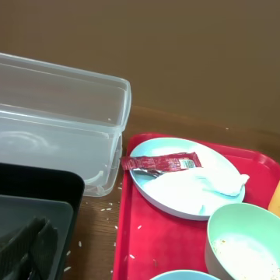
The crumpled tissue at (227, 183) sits forty centimetres from the camera.
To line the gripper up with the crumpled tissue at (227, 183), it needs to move eight centimetres right.
